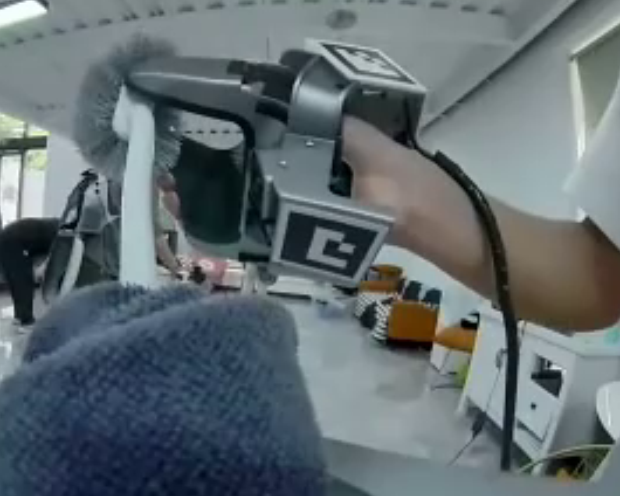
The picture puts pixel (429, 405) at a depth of 2871 millimetres.
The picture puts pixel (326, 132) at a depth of 199 millimetres.
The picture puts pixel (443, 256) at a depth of 234 millimetres.
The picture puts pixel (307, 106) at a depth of 197 millimetres.
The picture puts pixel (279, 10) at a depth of 2519 millimetres.
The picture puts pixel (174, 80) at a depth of 196 millimetres.
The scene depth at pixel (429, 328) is 4331 millimetres.
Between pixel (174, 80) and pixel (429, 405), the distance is 3167 millimetres.
